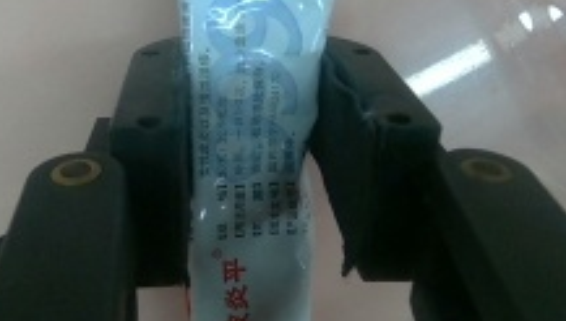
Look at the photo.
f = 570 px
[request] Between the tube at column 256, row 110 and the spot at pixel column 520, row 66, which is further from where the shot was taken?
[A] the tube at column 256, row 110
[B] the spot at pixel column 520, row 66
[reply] B
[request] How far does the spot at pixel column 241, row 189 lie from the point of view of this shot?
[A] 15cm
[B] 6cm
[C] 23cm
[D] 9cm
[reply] D
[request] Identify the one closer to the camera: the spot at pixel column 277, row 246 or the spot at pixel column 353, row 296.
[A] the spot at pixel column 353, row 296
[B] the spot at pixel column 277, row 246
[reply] B
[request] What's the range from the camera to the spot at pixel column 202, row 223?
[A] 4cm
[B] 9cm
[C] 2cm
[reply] B
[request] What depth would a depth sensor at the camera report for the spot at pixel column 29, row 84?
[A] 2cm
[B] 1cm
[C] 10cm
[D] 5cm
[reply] C
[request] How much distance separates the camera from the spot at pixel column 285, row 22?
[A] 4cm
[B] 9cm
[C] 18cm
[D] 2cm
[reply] B
